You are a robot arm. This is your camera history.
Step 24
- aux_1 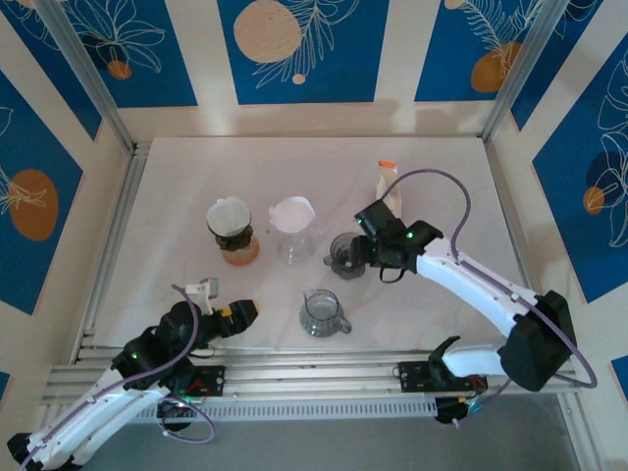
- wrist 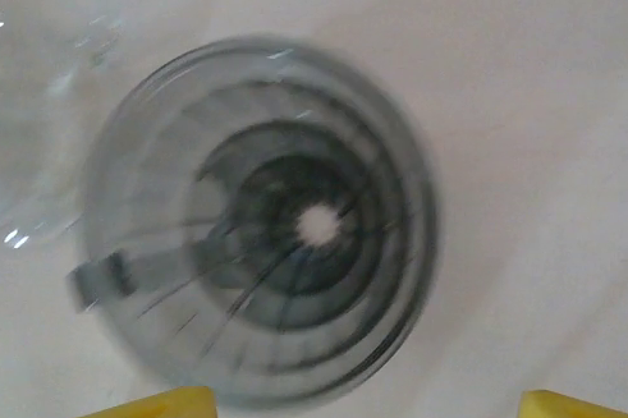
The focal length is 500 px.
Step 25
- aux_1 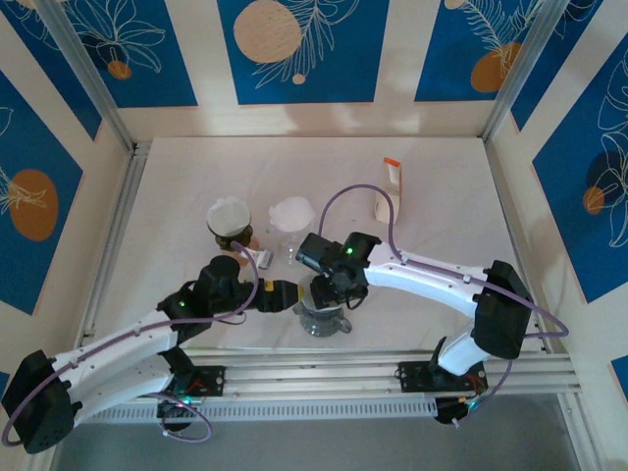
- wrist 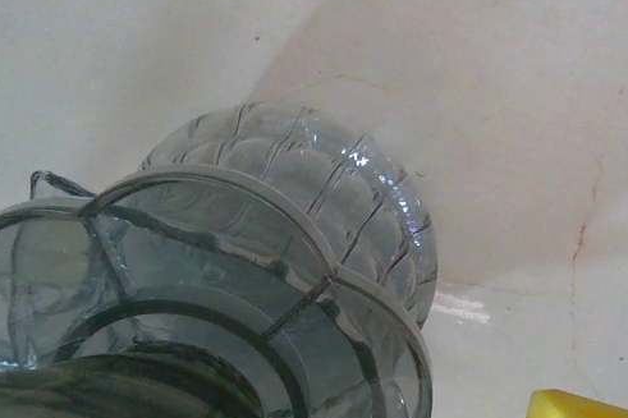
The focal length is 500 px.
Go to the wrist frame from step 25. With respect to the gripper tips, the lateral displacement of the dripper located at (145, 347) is 40 mm to the left.
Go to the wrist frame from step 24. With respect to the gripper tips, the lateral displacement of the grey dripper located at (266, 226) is 41 mm to the left.
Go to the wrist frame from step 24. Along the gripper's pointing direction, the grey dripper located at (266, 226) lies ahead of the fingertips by 117 mm.
